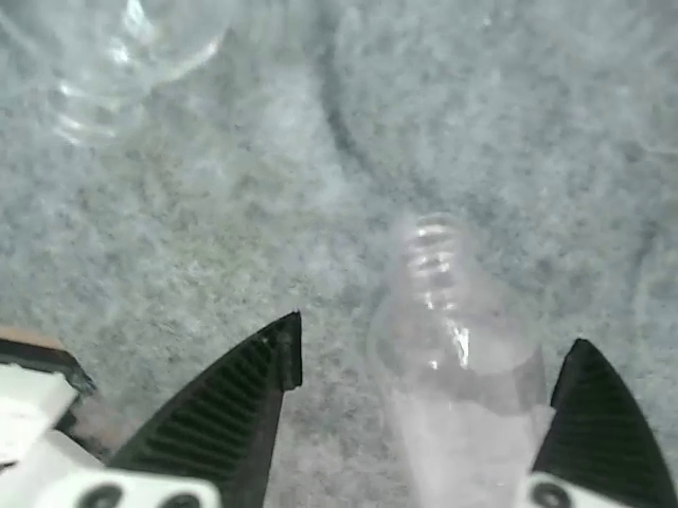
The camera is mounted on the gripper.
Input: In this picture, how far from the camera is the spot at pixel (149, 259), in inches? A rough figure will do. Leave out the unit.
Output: 6
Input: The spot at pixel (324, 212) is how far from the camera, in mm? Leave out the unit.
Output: 126
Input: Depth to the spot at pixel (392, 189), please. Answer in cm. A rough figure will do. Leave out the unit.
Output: 12
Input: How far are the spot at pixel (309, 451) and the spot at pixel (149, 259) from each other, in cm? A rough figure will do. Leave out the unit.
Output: 9
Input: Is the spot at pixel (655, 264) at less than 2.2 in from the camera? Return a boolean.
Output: false
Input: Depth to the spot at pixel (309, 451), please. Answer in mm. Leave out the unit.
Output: 175
